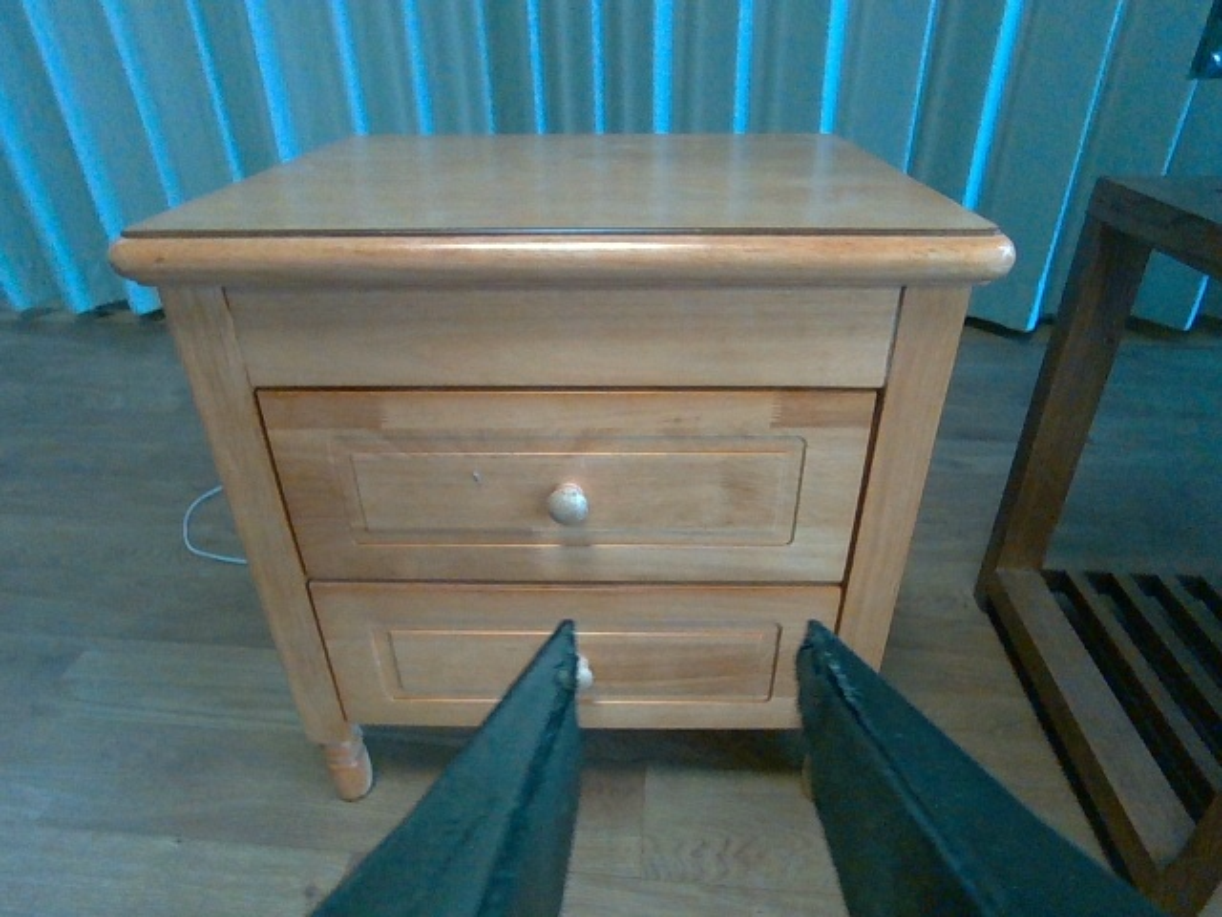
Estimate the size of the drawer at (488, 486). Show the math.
Real size ~ 36.4 cm
Edges: (281, 486), (860, 486)
Size in the image = 860 - 281 = 579 px
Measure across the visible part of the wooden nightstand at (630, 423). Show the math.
Real size ~ 44.3 cm
Edges: (228, 489), (950, 372)
Size in the image = sqrt((950 - 228)**2 + (489 - 372)**2) = 731 px
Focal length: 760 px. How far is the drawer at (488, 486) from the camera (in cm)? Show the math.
Depth = focal length * real size / size in the image = 760 * 36.4 / 579 = 47.8 cm
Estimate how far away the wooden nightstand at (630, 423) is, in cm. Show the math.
Depth = focal length * real size / size in the image = 760 * 44.3 / 731 = 46.1 cm
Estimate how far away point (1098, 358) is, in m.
0.693
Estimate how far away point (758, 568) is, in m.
0.512
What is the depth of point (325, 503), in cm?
48.7
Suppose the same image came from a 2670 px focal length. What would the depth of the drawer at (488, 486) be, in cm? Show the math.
Depth = focal length * real size / size in the image = 2670 * 36.4 / 579 = 167.9 cm
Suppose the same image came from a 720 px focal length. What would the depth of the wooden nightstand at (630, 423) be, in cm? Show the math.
Depth = focal length * real size / size in the image = 720 * 44.3 / 731 = 43.6 cm
